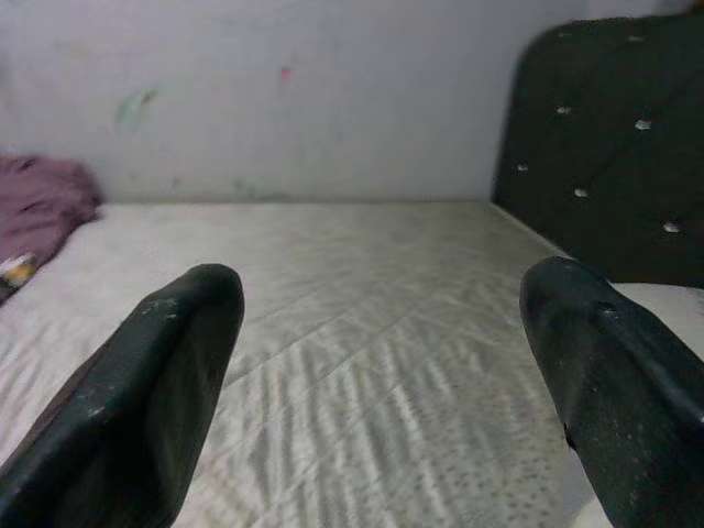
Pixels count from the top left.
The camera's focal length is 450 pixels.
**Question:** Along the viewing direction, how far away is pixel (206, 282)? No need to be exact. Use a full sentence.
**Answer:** Looking through the camera, pixel (206, 282) is about 9 centimetres away.

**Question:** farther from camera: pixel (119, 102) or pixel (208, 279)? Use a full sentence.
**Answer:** Of the pair pixel (119, 102) and pixel (208, 279), the one farther out is pixel (119, 102).

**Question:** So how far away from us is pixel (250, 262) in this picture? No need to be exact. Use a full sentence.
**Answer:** Measured from the camera, pixel (250, 262) is 100 centimetres away.

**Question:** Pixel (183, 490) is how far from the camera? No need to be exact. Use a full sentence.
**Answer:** The distance from the camera to pixel (183, 490) comes out to 8 centimetres.

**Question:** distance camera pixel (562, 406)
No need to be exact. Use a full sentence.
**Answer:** Measured from the camera, pixel (562, 406) is 8 centimetres away.

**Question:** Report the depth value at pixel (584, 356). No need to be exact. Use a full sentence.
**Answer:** The distance from the camera to pixel (584, 356) comes out to 7 centimetres.

